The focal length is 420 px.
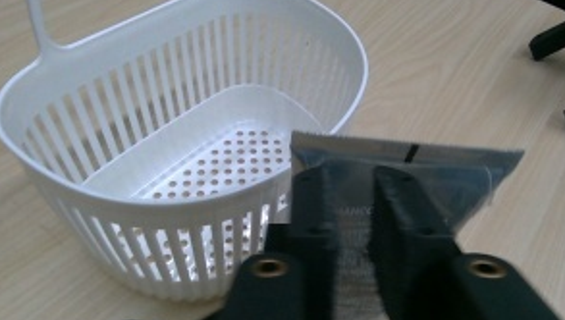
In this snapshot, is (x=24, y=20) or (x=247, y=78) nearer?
(x=247, y=78)

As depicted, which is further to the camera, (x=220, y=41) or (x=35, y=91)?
(x=220, y=41)

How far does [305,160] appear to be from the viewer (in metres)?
0.093

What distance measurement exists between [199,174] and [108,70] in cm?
9.0

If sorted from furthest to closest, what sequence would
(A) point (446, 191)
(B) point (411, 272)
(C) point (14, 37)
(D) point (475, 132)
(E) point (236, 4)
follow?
(C) point (14, 37) → (D) point (475, 132) → (E) point (236, 4) → (A) point (446, 191) → (B) point (411, 272)

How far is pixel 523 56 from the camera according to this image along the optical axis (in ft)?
1.309

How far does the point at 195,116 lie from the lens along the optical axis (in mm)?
272

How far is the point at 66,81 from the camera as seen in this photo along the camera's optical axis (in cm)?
19.1

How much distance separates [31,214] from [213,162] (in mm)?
107

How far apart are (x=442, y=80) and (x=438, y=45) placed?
0.174 ft

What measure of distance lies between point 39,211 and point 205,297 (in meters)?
0.115

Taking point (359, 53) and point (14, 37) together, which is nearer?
point (359, 53)

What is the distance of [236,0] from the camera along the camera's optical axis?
9.49 inches

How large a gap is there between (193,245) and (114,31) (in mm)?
107

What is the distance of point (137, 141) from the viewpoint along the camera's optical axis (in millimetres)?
246

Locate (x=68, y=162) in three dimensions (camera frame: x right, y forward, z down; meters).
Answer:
(-0.103, 0.210, 0.002)

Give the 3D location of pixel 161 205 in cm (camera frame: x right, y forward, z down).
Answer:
(-3.9, 13.8, 1.5)

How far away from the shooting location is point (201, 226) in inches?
6.00

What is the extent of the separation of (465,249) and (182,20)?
21.3cm

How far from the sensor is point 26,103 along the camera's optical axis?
177mm

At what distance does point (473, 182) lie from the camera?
3.66 inches

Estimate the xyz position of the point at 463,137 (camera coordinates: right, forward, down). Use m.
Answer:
(0.142, 0.318, -0.017)

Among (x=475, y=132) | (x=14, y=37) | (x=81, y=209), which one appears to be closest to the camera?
(x=81, y=209)
